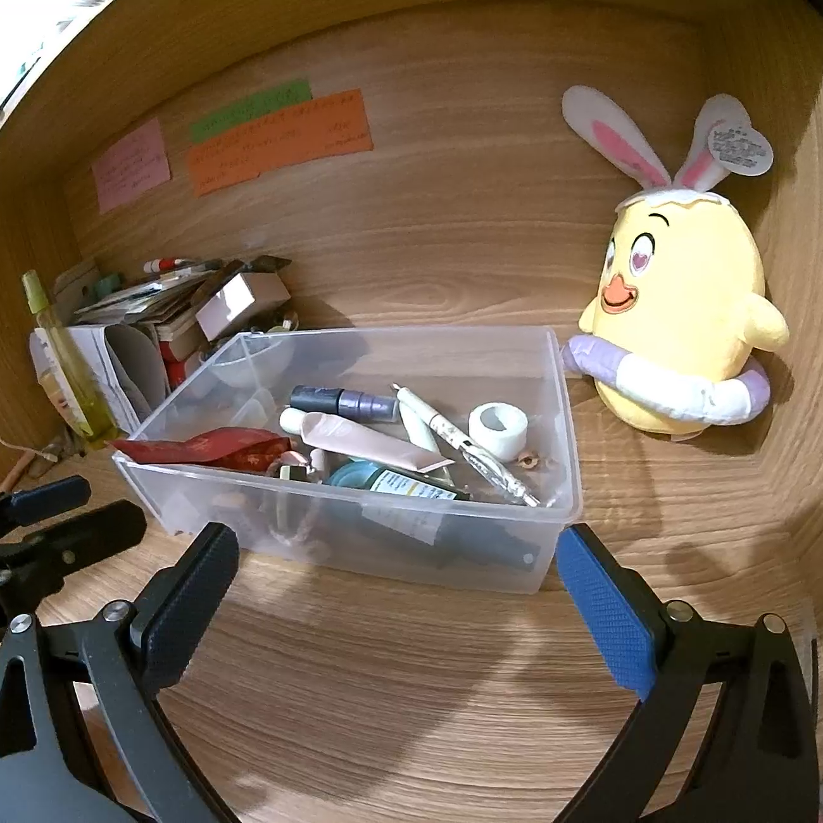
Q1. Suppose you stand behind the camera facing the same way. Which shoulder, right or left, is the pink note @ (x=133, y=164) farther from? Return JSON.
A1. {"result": "right"}

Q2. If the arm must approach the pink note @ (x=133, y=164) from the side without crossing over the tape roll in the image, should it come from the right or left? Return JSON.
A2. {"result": "left"}

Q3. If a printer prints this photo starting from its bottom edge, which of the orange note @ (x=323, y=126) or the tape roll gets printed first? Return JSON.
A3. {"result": "the tape roll"}

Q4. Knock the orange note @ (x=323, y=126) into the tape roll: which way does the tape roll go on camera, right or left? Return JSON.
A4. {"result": "right"}

